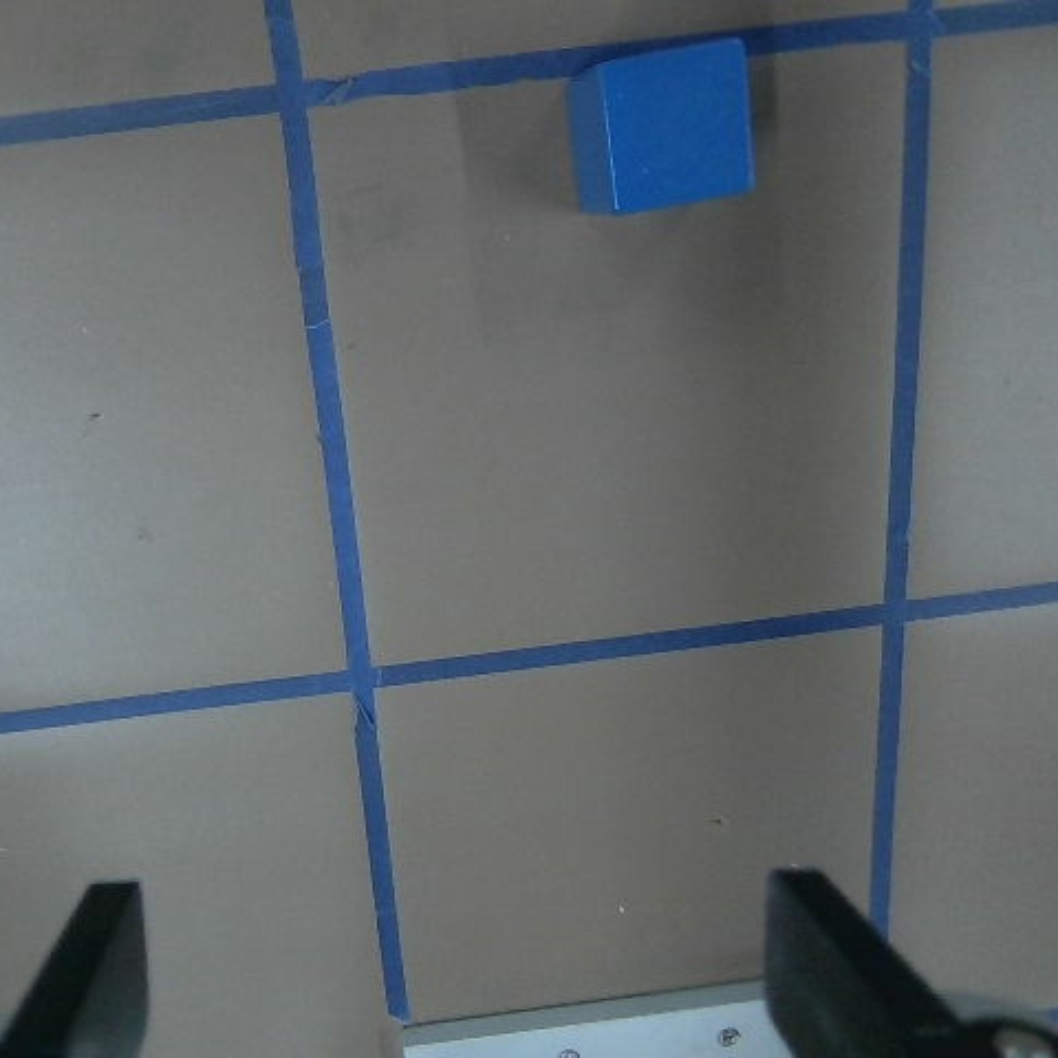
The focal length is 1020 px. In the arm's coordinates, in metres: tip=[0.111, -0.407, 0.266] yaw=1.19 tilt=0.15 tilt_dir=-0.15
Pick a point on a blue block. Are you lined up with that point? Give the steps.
Blue block: at (660, 122)
Where the gripper would land: (380, 512)
Offset right in the picture ~ 0.094 m
Offset up in the picture ~ 0.145 m
Picture right, in the arm's axes = (cos(yaw), sin(yaw)) = (cos(1.19), sin(1.19)) = (0.372, 0.928)
Picture up, in the arm's axes = (-sin(yaw), cos(yaw)) = (-0.928, 0.372)
Move = offset right * picture right + offset up * picture up = 0.094 * (0.372, 0.928) + 0.145 * (-0.928, 0.372) = (-0.100, 0.141) m
Goal = tip + move = (0.111, -0.407) + (-0.100, 0.141) = (0.011, -0.266) m
Length of the move = sqrt((-0.100)**2 + 0.141**2) = 0.173 m
Lined up (within 0.02 m)? 0.173 >= 0.02, so no
